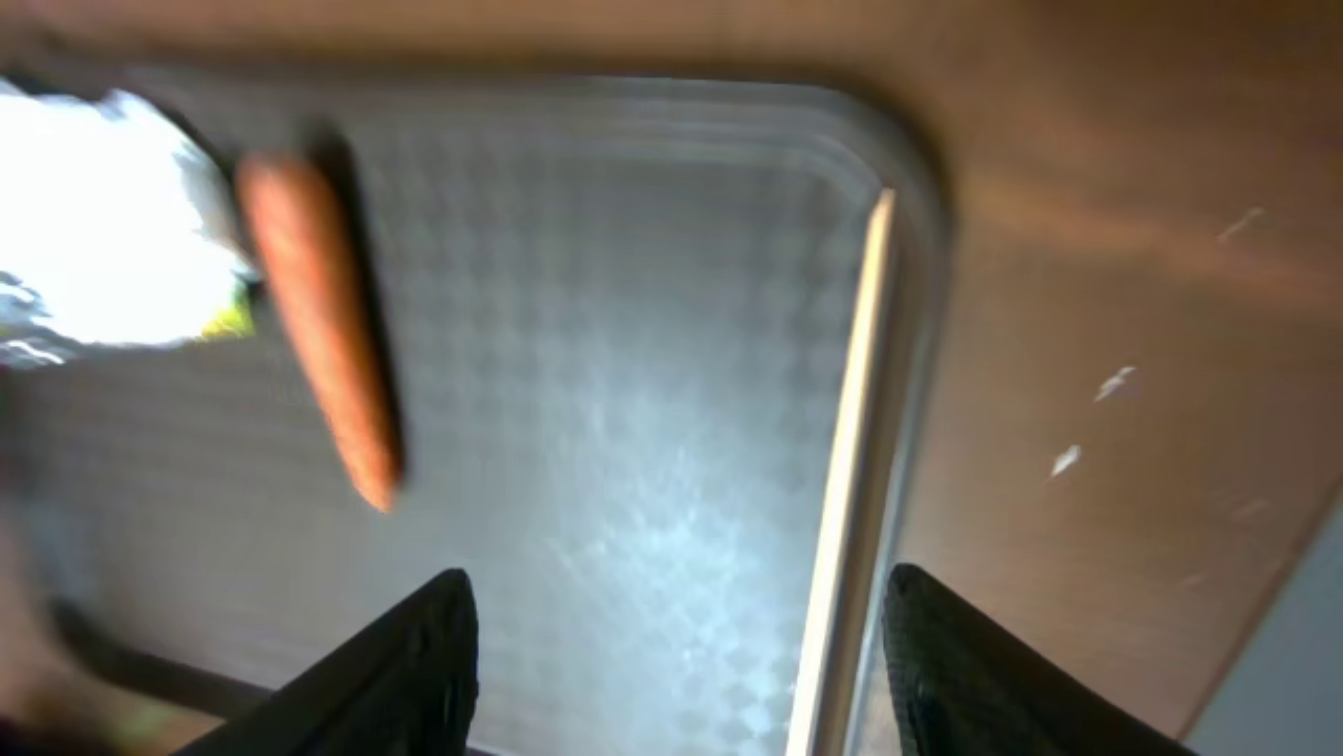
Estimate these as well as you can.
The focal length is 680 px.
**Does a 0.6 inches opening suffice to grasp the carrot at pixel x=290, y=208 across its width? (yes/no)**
no

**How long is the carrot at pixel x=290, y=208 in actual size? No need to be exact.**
5 inches

